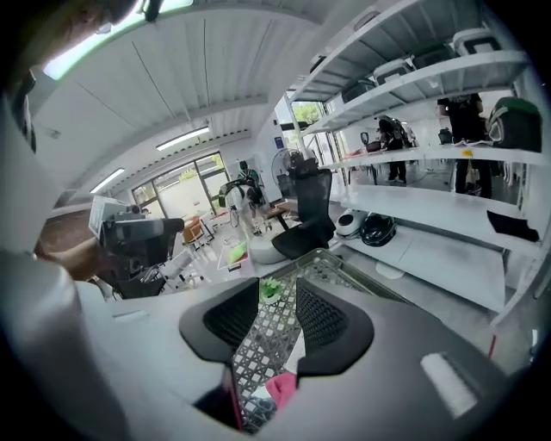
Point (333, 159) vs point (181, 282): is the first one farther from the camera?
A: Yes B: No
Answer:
A
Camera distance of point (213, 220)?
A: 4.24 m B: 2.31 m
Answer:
A
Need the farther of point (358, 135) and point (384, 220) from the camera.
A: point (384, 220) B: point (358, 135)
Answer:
B
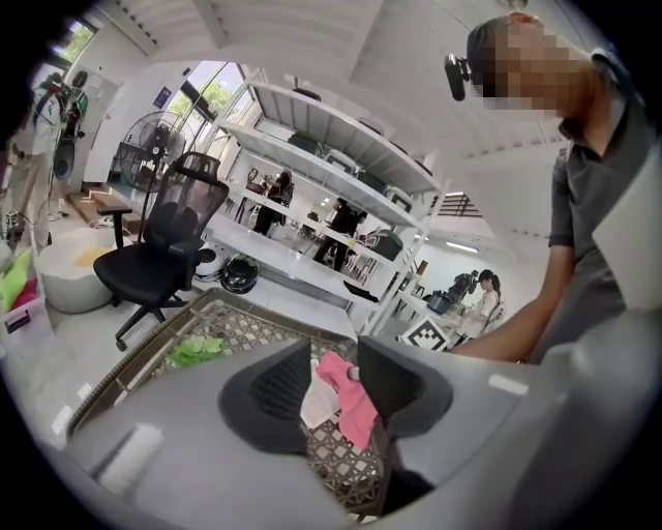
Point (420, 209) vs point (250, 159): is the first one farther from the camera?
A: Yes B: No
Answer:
B
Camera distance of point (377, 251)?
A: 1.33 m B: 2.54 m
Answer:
A
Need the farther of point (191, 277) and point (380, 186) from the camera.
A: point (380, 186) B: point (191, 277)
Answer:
A
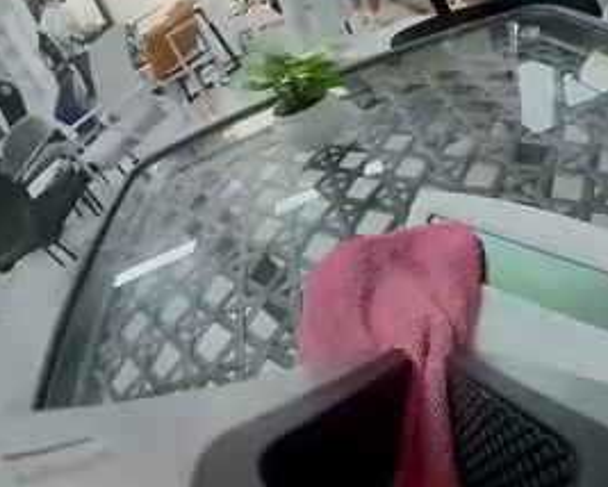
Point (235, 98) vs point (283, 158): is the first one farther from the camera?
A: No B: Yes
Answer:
B
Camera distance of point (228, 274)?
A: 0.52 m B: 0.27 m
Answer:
B
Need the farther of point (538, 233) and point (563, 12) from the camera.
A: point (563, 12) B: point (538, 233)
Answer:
A
